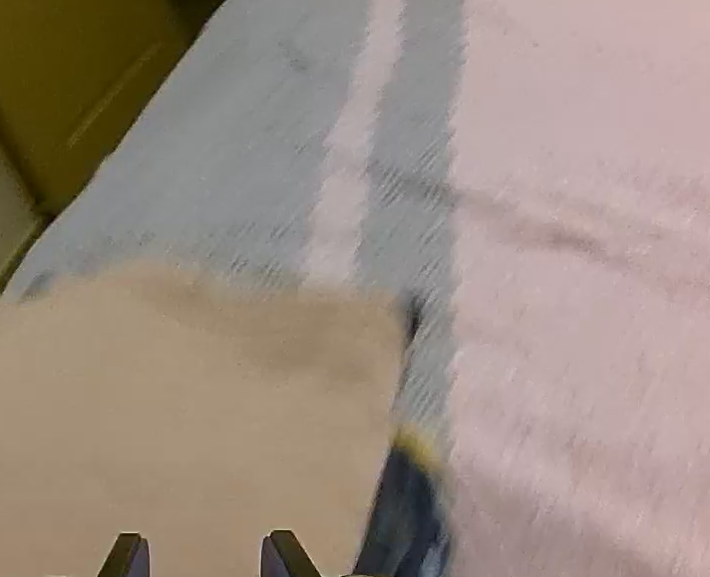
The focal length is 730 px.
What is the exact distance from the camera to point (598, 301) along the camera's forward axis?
0.451 meters

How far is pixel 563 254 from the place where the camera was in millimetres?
483

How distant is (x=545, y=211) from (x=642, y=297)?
9.7 cm

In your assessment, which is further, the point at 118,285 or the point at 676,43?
the point at 676,43

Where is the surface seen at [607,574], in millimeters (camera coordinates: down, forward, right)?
(132, 328, 129)

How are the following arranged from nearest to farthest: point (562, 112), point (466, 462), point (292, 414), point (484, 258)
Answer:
point (292, 414), point (466, 462), point (484, 258), point (562, 112)

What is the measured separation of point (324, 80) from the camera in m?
0.676

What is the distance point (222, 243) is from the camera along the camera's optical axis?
0.541 metres

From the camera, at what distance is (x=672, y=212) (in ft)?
1.617

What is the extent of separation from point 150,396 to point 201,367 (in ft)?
0.069

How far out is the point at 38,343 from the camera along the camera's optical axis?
0.837ft

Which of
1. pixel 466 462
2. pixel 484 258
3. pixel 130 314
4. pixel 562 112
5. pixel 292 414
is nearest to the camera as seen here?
pixel 292 414

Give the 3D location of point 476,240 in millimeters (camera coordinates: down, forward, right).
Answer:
(-33, 502, 83)

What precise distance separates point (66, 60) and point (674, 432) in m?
1.621

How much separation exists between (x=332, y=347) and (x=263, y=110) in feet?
1.483

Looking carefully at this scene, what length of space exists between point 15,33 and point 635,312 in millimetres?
1478

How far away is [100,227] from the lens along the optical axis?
59.5cm

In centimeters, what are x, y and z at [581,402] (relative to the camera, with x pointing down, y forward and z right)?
(6.0, 40.2, 12.9)

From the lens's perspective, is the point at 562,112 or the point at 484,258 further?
the point at 562,112

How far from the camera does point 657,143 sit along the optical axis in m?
0.544

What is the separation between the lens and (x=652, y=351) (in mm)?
418

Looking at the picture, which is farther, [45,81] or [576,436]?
[45,81]

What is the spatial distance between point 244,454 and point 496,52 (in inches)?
22.22
